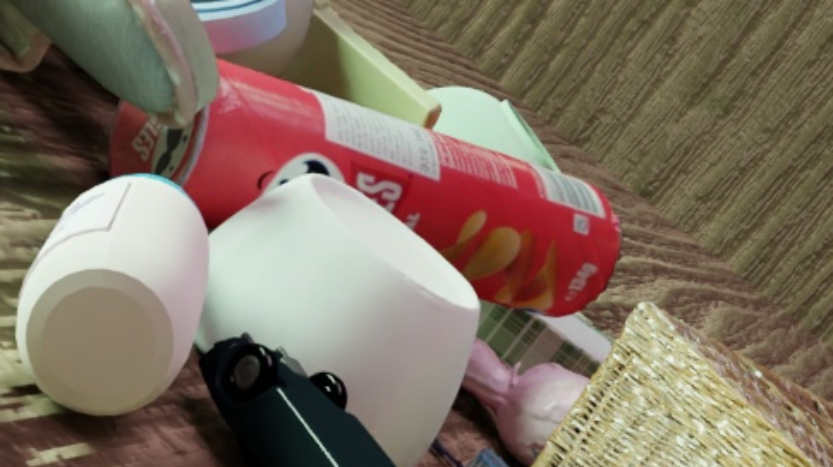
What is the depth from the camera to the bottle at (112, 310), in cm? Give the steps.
Edge pixels: (114, 177), (114, 416)
Real size across the view ~ 7.5 cm
Size in pixels = 416 - 177 = 239 px
Focal length ~ 1580 px
Distance = focal length * real size / size in pixels = 1580 * 7.5 / 239 = 49.6 cm
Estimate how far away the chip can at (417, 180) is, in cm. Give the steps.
Edge pixels: (118, 112), (616, 268)
Real size across the view ~ 22.7 cm
Size in pixels = sqrt((616 - 118)**2 + (268 - 112)**2) = 522 px
Distance = focal length * real size / size in pixels = 1580 * 22.7 / 522 = 68.7 cm
